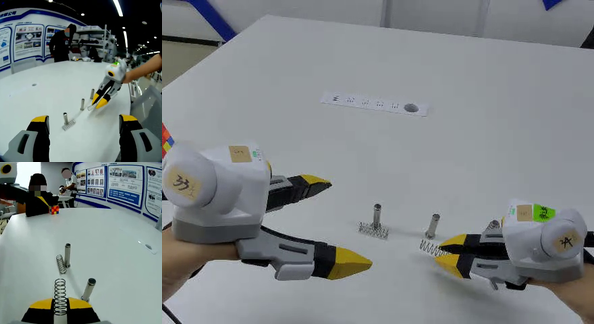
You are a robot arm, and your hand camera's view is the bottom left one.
* **depth to the spot at column 138, row 255:** 31 cm
* **camera distance difference the spot at column 20, row 179 vs the spot at column 67, row 226:** 267 cm
* **camera-to-spot at column 120, row 198 distance:** 230 cm
* **camera range gap the spot at column 85, row 182 over the spot at column 106, row 251:** 311 cm
* **distance from the spot at column 85, row 182 to the spot at column 20, row 179:** 286 cm
* **measured distance the spot at column 107, row 187 to the spot at column 120, row 198:** 62 cm
* **sensor-to-spot at column 107, row 187 distance:** 258 cm
